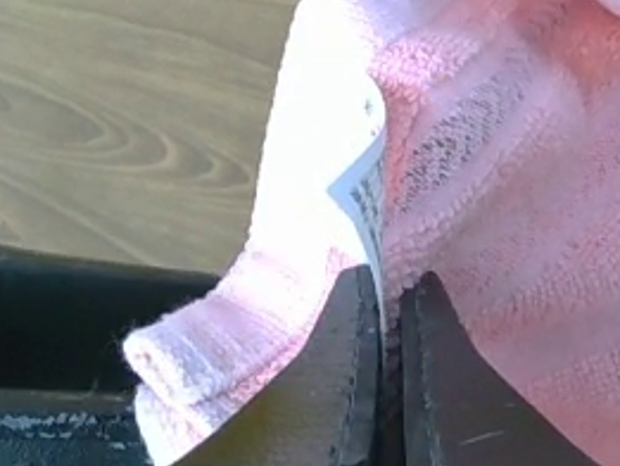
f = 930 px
Question: How far away does the salmon-pink towel at [573, 198] sit from the point where this was shot? (in m) Number only.
Answer: 0.171

Question: How much more remote from the camera is the surface at [124, 383] than the surface at [426, 224]? (in m) Number only.
Answer: 0.041

Question: Which one is deeper in the image, the surface at [312, 374] or the surface at [243, 60]?
Answer: surface at [243, 60]

Question: Which one is more in the foreground, the surface at [20, 167] or the surface at [393, 148]?
Answer: surface at [393, 148]

Question: Can you tell if the surface at [566, 255] is more than 0.33 m away from the camera?
Answer: no

